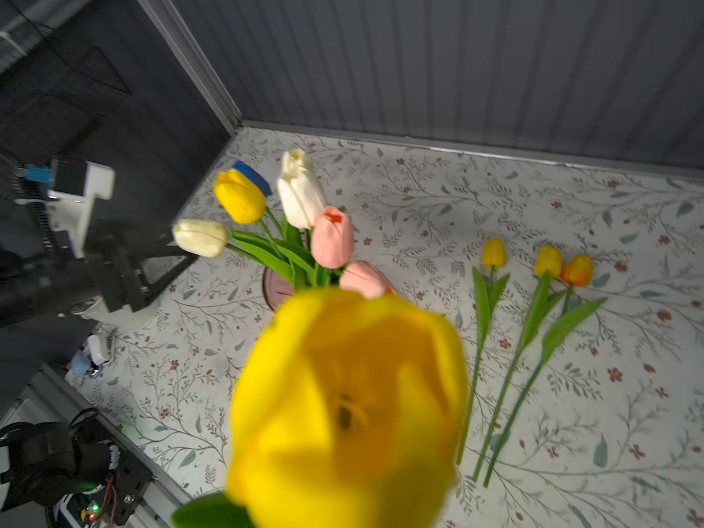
> Distance of the point at (576, 300) relative to the point at (619, 350)? (Unit: centimetres) Return JSON.
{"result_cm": 7.2}
> Estimate the camera's range to the point at (576, 300). (Unit: centimetres) Return JSON.
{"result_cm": 42.2}
> Estimate the camera's range to the point at (450, 238). (Unit: centimetres) Return JSON.
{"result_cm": 51.9}
> Please give distance of the point at (450, 238) from the point at (175, 495). (Unit: centimetres) Return JSON.
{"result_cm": 58.5}
> The point at (682, 73) — depth? (Unit: centimetres) Return JSON.
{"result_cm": 38.2}
